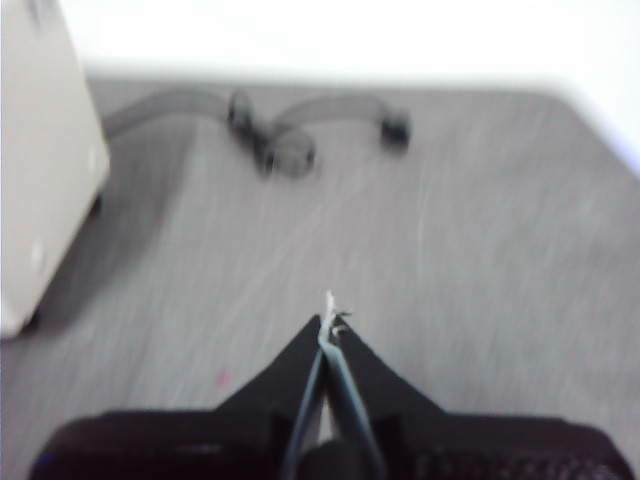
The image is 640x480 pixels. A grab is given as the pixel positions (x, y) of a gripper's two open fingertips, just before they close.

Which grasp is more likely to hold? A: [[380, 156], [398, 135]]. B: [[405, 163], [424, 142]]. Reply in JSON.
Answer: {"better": "A", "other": "slips"}

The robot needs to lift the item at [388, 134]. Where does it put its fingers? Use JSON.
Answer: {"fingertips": [[370, 140], [414, 149]]}

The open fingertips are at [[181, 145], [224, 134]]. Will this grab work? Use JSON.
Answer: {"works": false, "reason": "finger_hits_object"}

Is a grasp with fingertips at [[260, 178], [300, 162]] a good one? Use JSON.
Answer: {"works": false, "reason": "slips"}

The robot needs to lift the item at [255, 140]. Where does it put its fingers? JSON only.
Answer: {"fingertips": [[222, 151], [274, 143]]}

